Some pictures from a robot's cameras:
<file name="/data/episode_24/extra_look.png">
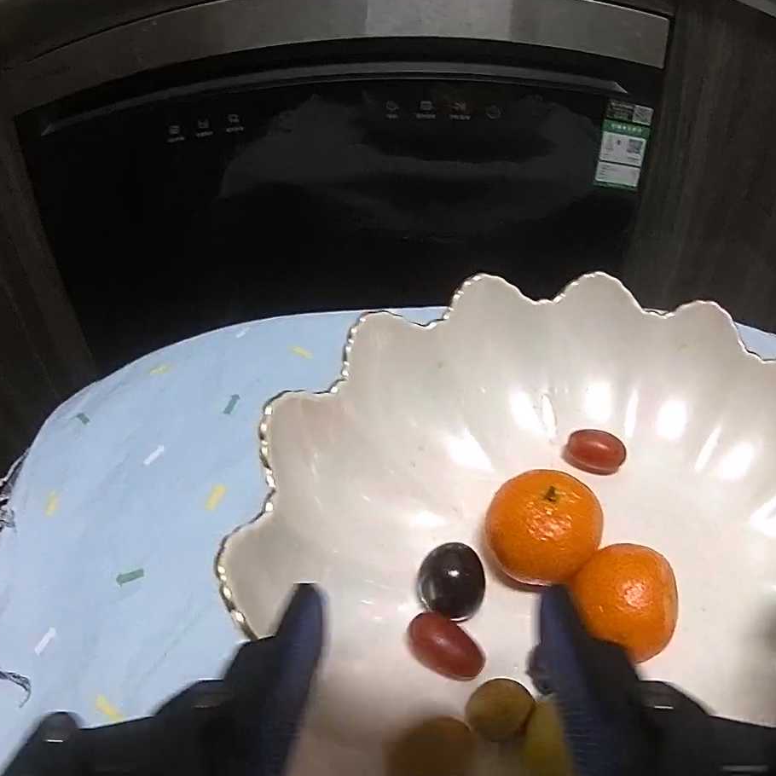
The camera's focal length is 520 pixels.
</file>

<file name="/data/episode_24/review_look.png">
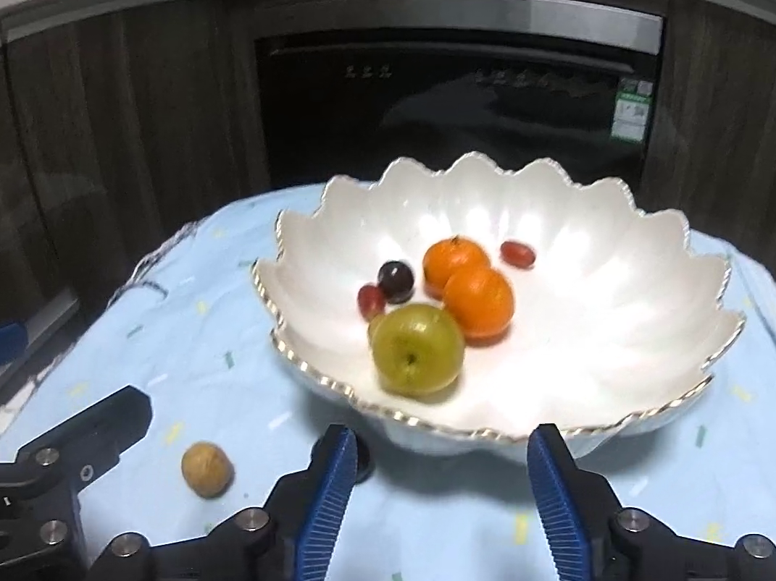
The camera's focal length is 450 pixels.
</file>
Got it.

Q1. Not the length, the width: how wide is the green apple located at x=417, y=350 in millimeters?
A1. 47

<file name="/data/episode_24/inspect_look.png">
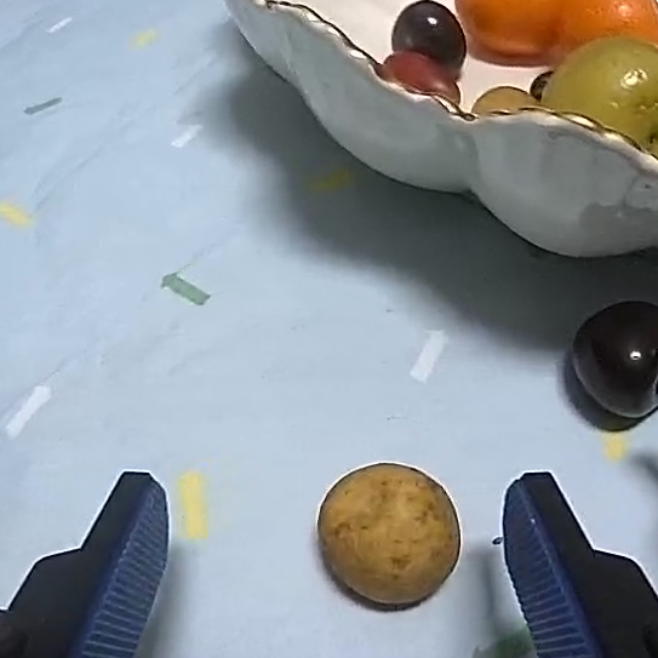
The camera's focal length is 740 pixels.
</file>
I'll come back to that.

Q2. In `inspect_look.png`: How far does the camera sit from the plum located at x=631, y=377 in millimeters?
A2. 152

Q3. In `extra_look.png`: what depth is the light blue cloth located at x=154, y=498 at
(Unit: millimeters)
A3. 230

